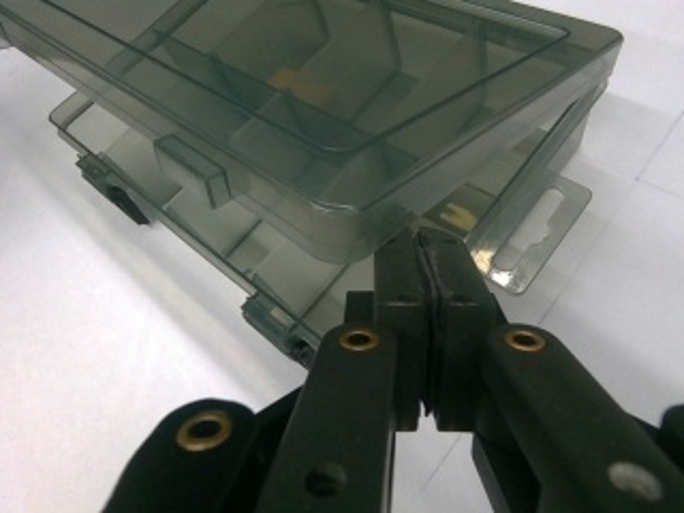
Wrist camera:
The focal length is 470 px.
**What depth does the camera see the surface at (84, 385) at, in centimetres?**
19.3 centimetres from the camera.

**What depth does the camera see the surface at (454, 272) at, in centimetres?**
8.7 centimetres from the camera.

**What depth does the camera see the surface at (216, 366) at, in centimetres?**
18.0 centimetres from the camera.

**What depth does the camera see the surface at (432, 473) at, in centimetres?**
14.2 centimetres from the camera.

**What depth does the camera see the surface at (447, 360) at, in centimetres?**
7.8 centimetres from the camera.

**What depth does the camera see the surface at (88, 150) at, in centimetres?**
19.8 centimetres from the camera.

